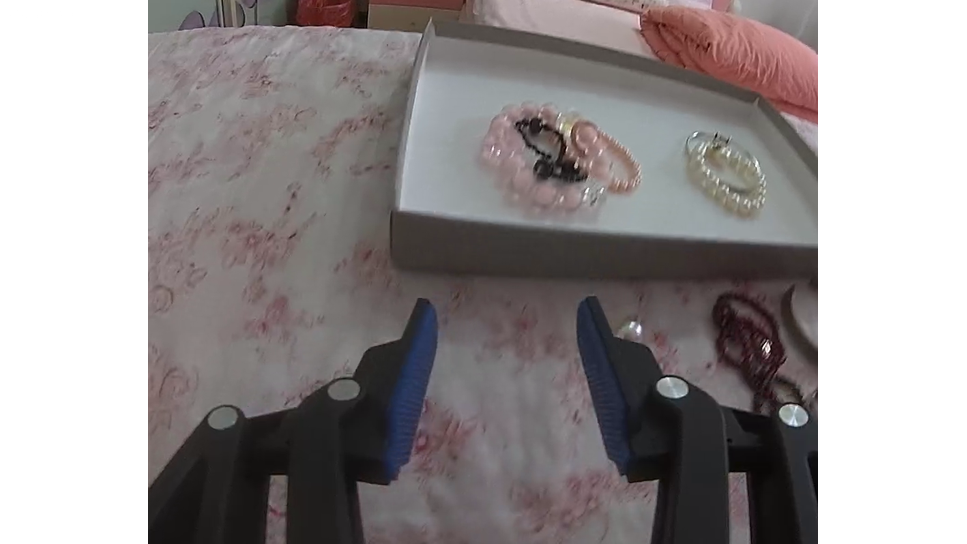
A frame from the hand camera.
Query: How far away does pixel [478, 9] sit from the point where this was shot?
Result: It's roughly 127.6 centimetres from the lens.
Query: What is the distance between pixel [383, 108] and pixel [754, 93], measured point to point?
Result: Looks like 34.9 centimetres.
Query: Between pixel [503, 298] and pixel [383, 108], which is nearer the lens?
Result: Going with pixel [503, 298].
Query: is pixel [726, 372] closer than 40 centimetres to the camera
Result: yes
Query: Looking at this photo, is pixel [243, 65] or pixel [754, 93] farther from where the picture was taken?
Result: It would be pixel [754, 93].
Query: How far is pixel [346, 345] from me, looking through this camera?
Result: 15.3 centimetres, roughly.
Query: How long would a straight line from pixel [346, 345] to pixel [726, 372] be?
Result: Roughly 16.6 centimetres.
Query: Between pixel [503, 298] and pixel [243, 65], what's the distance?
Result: They're about 27.2 centimetres apart.
